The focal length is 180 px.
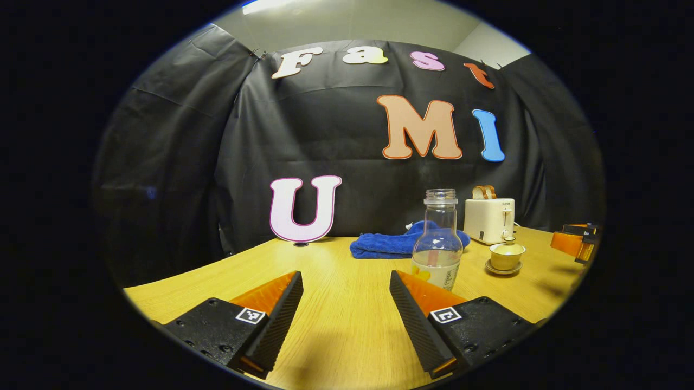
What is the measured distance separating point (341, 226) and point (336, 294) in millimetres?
427

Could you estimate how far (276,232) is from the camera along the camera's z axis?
622 mm

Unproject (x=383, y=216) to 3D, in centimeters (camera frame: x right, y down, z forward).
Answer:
(14.2, 7.8, 66.7)

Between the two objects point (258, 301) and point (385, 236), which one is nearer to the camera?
point (258, 301)

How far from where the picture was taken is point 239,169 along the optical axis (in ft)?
2.18

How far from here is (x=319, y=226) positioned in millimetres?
628

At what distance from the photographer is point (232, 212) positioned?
0.67 meters

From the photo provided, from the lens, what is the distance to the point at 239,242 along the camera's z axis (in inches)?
26.17

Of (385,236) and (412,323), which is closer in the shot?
(412,323)

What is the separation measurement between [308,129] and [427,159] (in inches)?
20.22

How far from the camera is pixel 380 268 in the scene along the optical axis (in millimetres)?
368

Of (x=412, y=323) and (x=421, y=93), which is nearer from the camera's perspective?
(x=412, y=323)

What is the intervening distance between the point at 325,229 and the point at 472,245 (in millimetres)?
530

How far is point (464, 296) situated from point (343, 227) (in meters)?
0.53

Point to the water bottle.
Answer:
(437, 241)

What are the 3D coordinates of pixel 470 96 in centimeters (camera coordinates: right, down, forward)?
(62.7, -59.0, 56.0)

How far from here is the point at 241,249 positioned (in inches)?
26.17

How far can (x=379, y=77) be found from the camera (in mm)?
641
